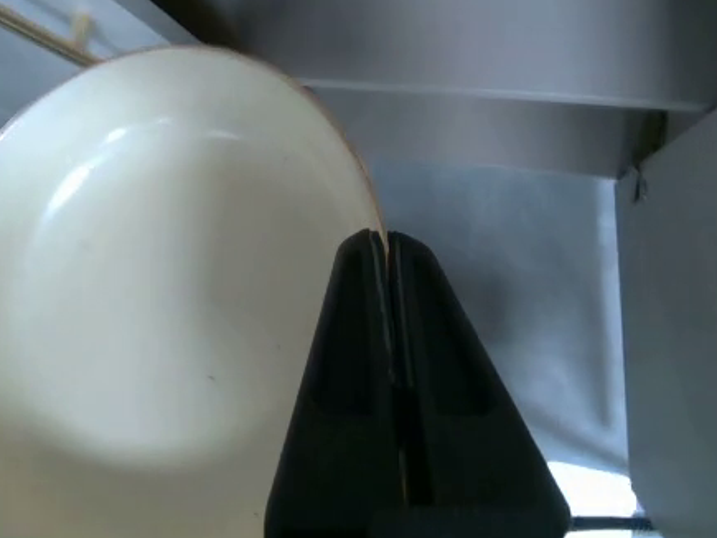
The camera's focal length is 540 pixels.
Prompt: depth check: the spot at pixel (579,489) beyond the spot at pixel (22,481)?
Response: Yes.

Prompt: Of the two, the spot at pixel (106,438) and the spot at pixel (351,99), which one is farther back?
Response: The spot at pixel (351,99).

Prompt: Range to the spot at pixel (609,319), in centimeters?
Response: ~79.9 cm.

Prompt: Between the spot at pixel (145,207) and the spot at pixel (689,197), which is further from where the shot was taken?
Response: The spot at pixel (689,197).

